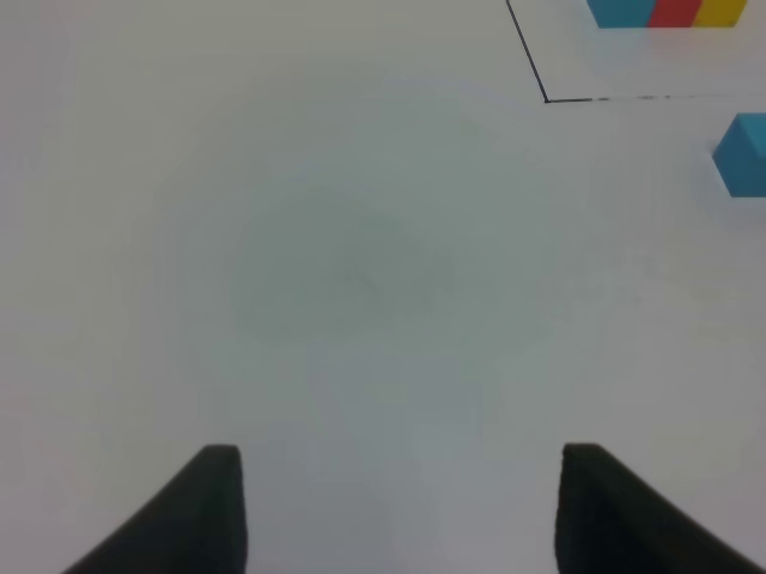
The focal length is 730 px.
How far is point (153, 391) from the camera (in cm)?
38.4
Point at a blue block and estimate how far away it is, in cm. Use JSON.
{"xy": [743, 157], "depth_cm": 50.3}
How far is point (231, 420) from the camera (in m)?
0.378
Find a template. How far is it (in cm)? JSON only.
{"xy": [634, 66], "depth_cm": 58.2}
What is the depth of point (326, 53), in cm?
56.3
